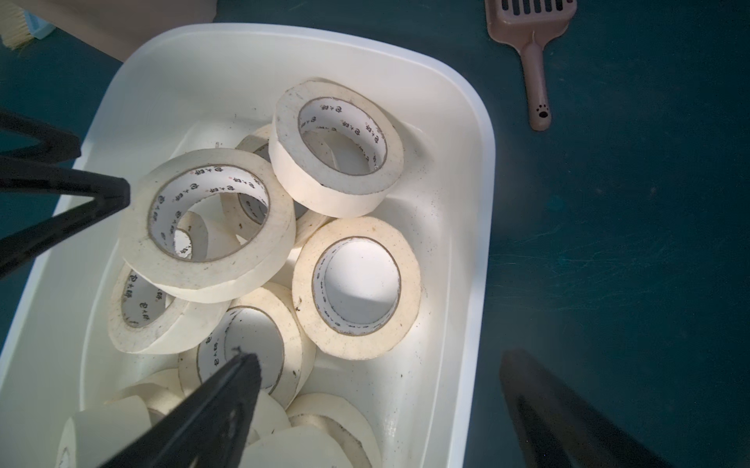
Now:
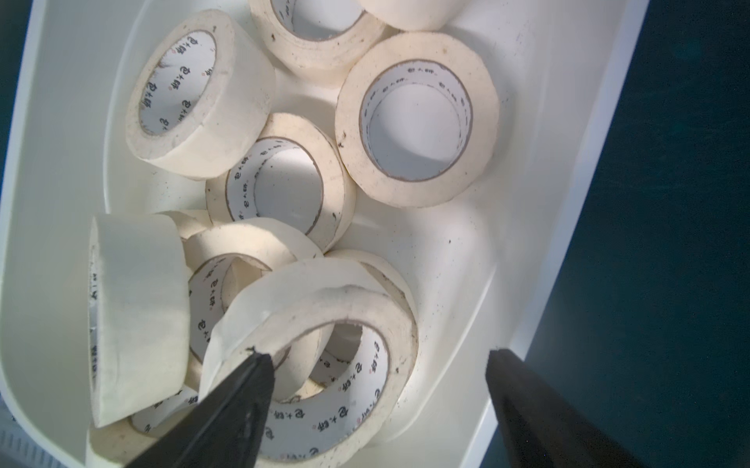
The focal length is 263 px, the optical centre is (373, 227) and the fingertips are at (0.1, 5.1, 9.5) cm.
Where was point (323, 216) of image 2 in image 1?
[285, 374]
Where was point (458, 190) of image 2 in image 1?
[396, 340]
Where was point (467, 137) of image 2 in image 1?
[399, 293]
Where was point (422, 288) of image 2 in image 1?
[382, 425]
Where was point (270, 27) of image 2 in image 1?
[237, 217]
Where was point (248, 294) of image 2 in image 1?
out of view
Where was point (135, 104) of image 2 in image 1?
[118, 297]
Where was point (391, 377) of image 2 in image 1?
out of view
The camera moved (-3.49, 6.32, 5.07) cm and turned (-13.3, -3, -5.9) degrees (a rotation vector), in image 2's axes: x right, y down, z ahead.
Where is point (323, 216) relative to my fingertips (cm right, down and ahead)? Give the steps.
Match in image 1: (285, 374)
Lens distortion: small, but non-square pixels can throw off triangulation
Depth ≈ 20.4 cm
Right of the camera = (x − centre x) × depth / focal length = (323 − 373) × 20.4 / 263 = -3.9 cm
Down from the camera = (y − centre y) × depth / focal length = (216 − 227) × 20.4 / 263 = -0.9 cm
From the fingertips = (right, down, depth) − fingertips = (-3.9, -0.9, 20.4) − (0.1, 5.1, 9.5) = (-4.0, -6.0, 10.9) cm
Between the fingers? no
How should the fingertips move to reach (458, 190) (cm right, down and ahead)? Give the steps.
Match in image 1: (396, 340)
Lens distortion: small, but non-square pixels can throw off triangulation
Depth ≈ 18.9 cm
Right of the camera ≈ 6.1 cm
Down from the camera ≈ -2.4 cm
From the fingertips = (right, down, depth) − fingertips = (6.1, -2.4, 18.9) − (0.1, 5.1, 9.5) = (6.0, -7.5, 9.4) cm
Between the fingers? no
